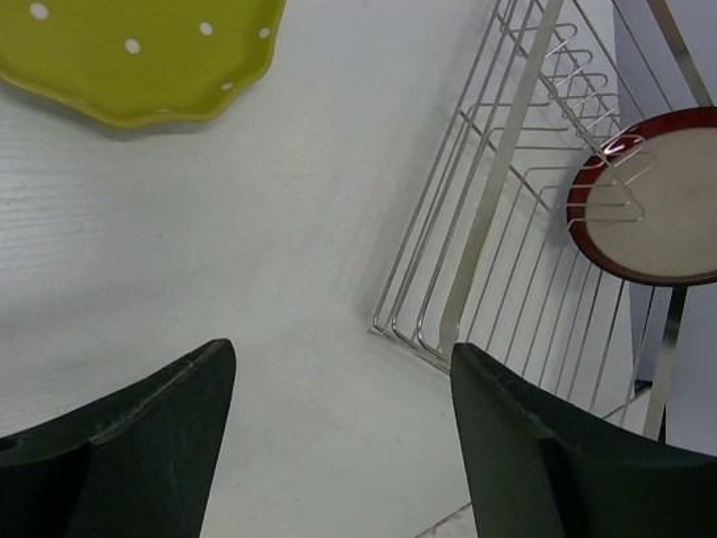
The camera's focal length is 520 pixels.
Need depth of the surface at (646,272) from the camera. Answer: The surface at (646,272) sits about 47.6cm away.
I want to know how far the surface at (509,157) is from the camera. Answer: The depth is 32.8cm.
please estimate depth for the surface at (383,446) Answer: Depth: 39.8cm.
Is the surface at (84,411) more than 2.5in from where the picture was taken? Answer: Yes
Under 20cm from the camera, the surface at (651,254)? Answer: No
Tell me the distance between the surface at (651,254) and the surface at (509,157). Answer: It comes to 24.5cm.
